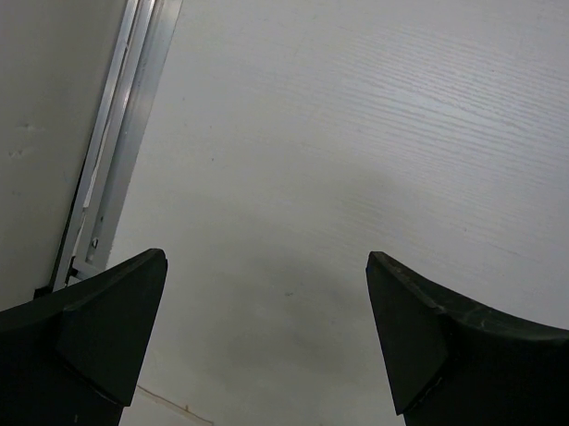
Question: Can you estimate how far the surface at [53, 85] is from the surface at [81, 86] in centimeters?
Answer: It's about 2.9 cm.

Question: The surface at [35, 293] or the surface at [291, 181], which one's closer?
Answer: Going with the surface at [291, 181].

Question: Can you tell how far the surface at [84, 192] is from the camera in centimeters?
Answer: Maybe 34.4 cm.

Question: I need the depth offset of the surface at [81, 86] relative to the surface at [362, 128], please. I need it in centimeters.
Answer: About 6.3 cm.

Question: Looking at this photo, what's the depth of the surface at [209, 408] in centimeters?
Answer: Close to 29.9 cm.

